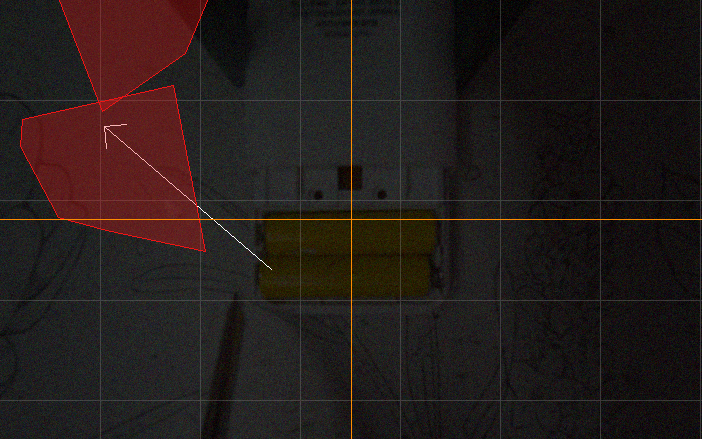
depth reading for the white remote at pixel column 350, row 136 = 8 cm
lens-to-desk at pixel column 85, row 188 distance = 10 cm
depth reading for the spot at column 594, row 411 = 9 cm
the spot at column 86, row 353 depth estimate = 10 cm
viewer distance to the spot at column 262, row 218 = 9 cm
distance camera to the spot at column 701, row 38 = 10 cm
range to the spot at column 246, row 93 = 9 cm
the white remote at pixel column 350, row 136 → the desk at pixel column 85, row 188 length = 8 cm
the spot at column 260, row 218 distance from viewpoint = 9 cm
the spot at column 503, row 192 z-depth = 10 cm
